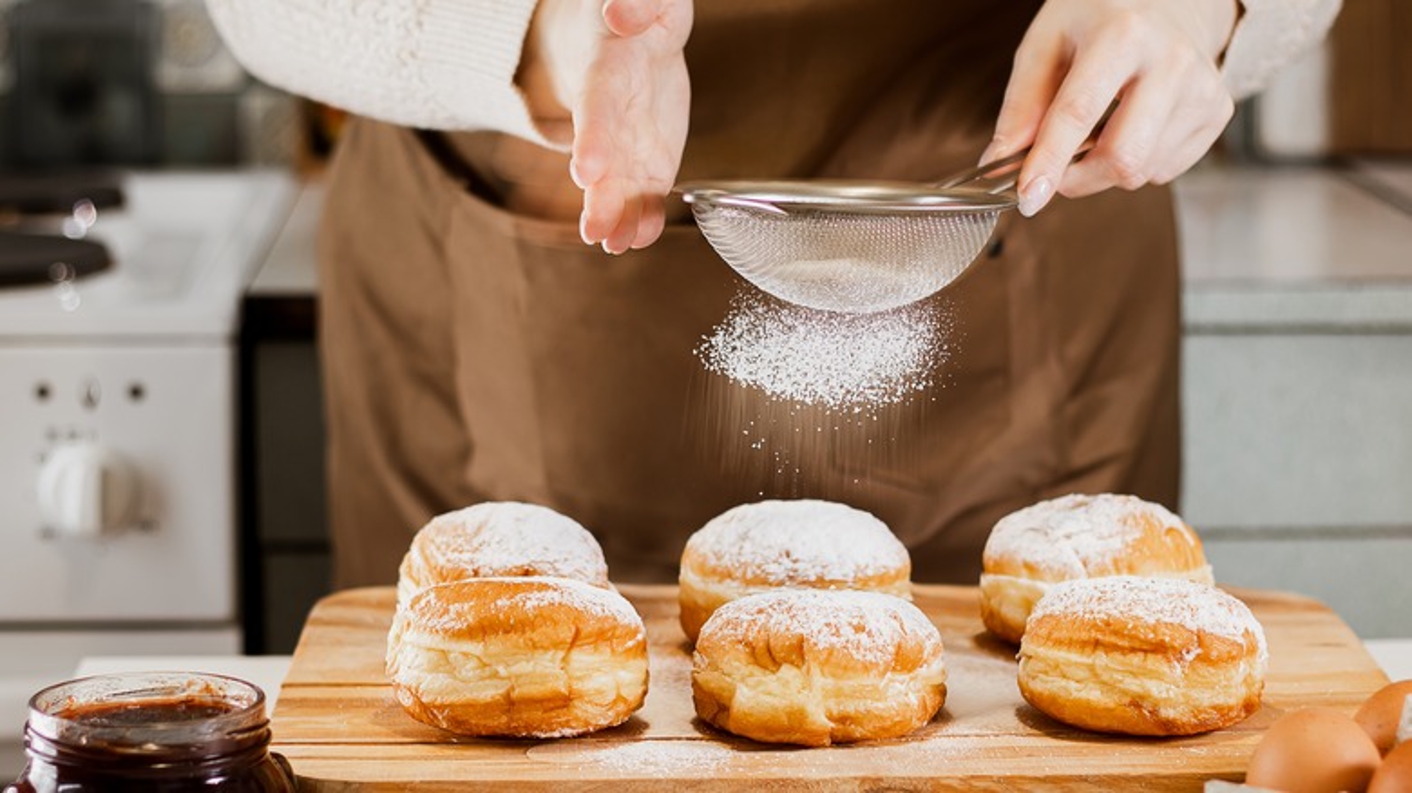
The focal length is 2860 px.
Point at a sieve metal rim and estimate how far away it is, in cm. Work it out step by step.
Pixel: (840, 198)
Edges: (674, 191), (1014, 201)
Span in the image = sqrt((1014 - 674)**2 + (201 - 191)**2) = 340 px
Actual span ~ 14.4 cm
Distance from the camera = focal length * actual span / span in the image = 2860 * 14.4 / 340 = 121.1 cm
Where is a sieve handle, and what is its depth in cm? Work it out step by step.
Pixel: (1011, 165)
Edges: (938, 189), (1116, 107)
Span in the image = sqrt((1116 - 938)**2 + (189 - 107)**2) = 196 px
Actual span ~ 8.7 cm
Distance from the camera = focal length * actual span / span in the image = 2860 * 8.7 / 196 = 126.9 cm
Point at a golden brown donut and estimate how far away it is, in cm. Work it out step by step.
Pixel: (518, 658)
Edges: (388, 654), (647, 659)
Span in the image = sqrt((647 - 388)**2 + (659 - 654)**2) = 259 px
Actual span ~ 10.5 cm
Distance from the camera = focal length * actual span / span in the image = 2860 * 10.5 / 259 = 115.9 cm
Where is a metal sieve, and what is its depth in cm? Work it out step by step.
Pixel: (855, 234)
Edges: (706, 238), (1014, 205)
Span in the image = sqrt((1014 - 706)**2 + (238 - 205)**2) = 310 px
Actual span ~ 13.4 cm
Distance from the camera = focal length * actual span / span in the image = 2860 * 13.4 / 310 = 123.6 cm
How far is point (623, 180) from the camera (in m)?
1.267
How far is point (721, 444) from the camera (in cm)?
149.1
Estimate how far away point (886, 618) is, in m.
1.185
